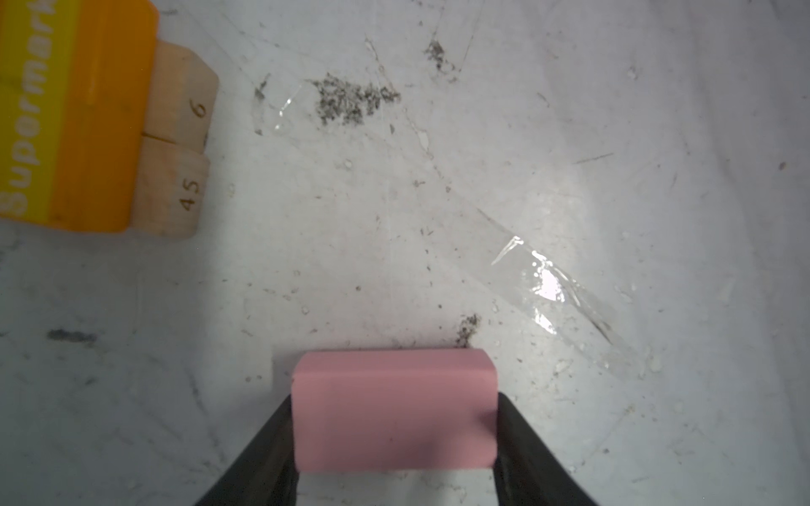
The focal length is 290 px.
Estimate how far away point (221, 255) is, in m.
0.10
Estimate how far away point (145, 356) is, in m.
0.10
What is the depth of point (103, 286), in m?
0.09
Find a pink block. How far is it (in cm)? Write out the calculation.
Pixel: (398, 417)
Edge pixels: (292, 412), (496, 408)
Size in the image = √((496 − 292)² + (412 − 408)²) = 204 px
Physical size ≈ 5.8 cm
Depth = focal length × physical size ÷ size in the image = 290 × 5.8 ÷ 204 = 8.2 cm
